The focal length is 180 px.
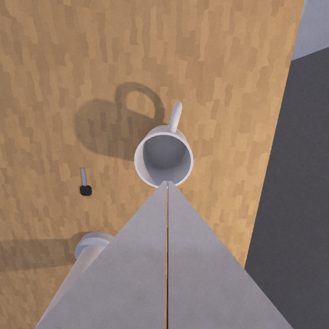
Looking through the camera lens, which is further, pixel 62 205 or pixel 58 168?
pixel 62 205

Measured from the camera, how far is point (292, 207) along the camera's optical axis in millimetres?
716

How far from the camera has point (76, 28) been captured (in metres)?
0.243

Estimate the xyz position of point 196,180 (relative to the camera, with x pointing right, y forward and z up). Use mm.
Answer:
(56, 308, -28)

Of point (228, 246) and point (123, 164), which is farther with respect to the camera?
point (228, 246)

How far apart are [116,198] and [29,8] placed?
30.1 centimetres

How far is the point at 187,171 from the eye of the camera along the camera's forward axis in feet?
0.733

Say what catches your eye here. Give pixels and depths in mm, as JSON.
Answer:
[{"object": "key", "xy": [84, 186], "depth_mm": 315}, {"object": "mug", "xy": [164, 154], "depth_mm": 291}]

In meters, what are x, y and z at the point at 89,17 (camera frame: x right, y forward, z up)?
(-0.101, 0.239, 0.199)

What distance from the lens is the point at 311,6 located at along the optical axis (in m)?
0.725

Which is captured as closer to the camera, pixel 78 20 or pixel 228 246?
pixel 78 20

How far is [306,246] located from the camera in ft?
2.080

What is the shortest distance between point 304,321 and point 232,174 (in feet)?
2.444

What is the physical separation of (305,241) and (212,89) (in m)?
0.701

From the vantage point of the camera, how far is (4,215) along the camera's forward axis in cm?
34.5

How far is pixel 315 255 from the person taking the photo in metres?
0.595

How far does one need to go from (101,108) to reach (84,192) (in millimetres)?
151

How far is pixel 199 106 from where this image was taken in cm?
27.0
